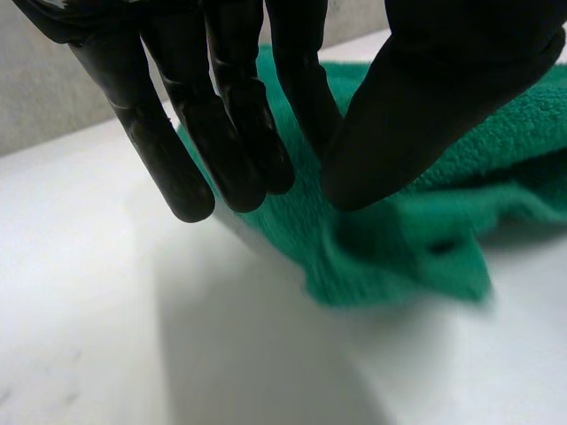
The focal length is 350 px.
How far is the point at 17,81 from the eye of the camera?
570mm

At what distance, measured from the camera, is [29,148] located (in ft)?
1.994

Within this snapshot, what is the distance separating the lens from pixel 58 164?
1.675 feet

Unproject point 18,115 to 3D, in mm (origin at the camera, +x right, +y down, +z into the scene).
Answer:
(-457, -172, 591)

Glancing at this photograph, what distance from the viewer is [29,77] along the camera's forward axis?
572 mm

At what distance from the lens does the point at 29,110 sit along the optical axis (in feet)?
1.947

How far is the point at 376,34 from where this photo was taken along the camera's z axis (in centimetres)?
73.4

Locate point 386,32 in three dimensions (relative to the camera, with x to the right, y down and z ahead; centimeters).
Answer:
(21.8, -39.1, 73.7)

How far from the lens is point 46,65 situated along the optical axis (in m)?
0.574

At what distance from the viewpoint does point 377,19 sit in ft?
2.413

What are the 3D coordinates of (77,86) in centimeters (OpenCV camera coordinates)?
(-36.1, -22.6, 60.2)

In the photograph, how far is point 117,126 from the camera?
0.598 metres

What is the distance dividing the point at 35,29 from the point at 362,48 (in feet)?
1.848
